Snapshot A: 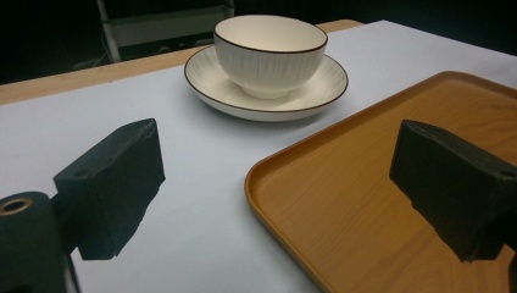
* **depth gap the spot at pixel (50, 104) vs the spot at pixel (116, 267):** 12.5 centimetres
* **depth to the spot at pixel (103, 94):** 29.7 centimetres
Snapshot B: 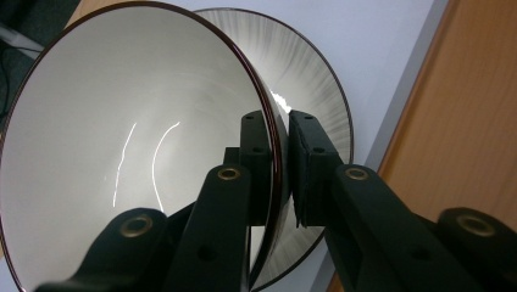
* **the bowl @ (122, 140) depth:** 16.9 centimetres
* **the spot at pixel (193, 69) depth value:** 13.8 centimetres
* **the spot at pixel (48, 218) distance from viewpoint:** 13.6 centimetres
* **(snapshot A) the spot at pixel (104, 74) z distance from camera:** 37.9 centimetres
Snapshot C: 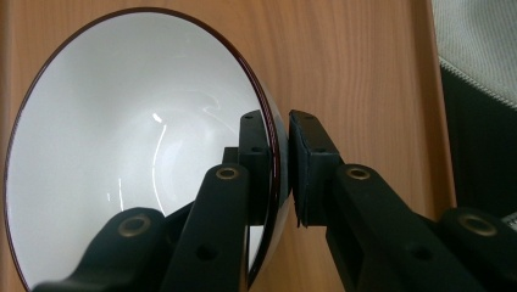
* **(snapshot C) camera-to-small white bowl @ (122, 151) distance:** 15.5 centimetres
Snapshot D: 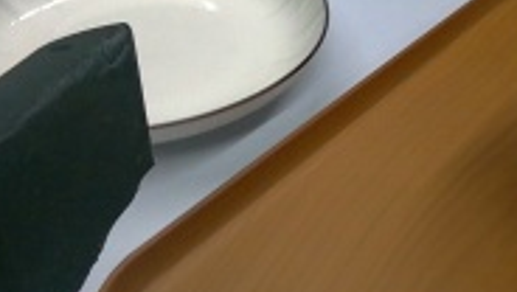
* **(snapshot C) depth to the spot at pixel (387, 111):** 15.5 centimetres
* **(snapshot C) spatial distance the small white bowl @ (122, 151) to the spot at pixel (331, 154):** 12.6 centimetres
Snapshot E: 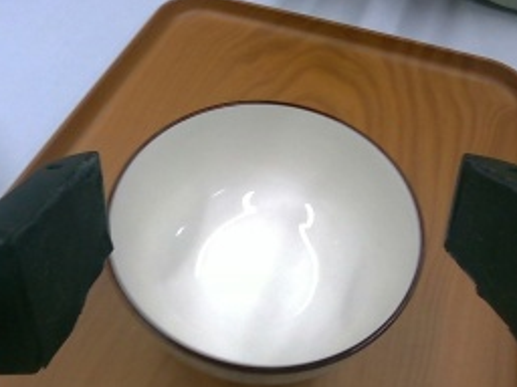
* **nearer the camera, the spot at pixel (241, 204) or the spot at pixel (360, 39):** the spot at pixel (241, 204)
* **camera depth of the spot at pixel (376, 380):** 18.9 centimetres
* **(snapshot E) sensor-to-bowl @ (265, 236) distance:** 20.5 centimetres
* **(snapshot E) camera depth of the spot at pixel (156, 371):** 18.7 centimetres
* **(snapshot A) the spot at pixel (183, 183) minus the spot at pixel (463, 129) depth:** -7.4 centimetres
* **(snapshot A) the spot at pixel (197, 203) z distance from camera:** 19.0 centimetres
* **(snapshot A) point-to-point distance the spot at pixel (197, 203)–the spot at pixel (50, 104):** 21.3 centimetres
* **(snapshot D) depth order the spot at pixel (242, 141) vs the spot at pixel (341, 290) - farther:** the spot at pixel (242, 141)
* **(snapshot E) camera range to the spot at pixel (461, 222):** 10.0 centimetres
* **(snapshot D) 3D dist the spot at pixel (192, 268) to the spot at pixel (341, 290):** 5.3 centimetres
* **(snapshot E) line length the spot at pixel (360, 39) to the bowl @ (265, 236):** 18.9 centimetres
